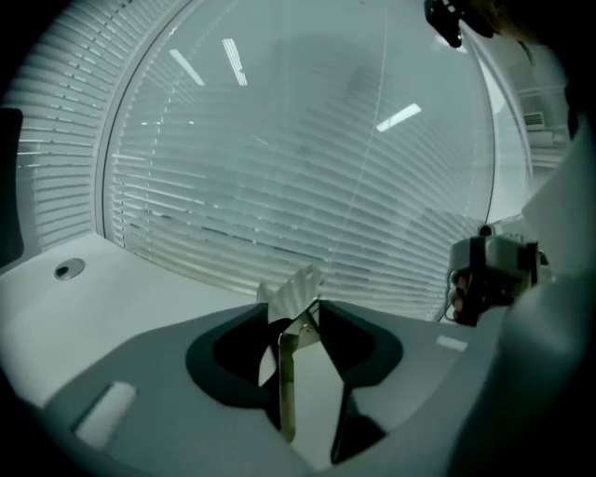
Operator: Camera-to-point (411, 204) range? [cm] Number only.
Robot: 25.9
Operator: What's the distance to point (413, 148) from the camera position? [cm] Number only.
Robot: 22.0
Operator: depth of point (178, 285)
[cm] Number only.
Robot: 27.2
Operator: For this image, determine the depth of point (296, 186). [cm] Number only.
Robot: 23.6
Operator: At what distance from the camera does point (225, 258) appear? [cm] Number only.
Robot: 26.7
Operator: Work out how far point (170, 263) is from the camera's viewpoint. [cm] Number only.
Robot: 25.9
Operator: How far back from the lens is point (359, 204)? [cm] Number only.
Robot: 25.4
